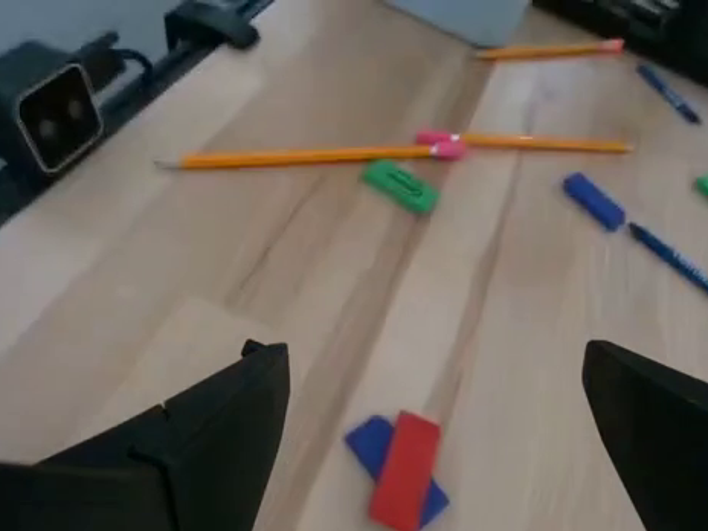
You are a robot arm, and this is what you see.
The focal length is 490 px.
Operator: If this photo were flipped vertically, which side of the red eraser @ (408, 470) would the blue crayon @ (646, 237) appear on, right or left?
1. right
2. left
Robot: 1. right
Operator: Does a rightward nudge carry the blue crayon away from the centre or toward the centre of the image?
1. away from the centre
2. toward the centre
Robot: 1. away from the centre
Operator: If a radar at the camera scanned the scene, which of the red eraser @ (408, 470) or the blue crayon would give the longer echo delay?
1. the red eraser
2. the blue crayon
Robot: 2. the blue crayon
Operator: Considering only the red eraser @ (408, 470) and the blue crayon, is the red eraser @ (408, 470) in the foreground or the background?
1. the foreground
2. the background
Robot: 1. the foreground
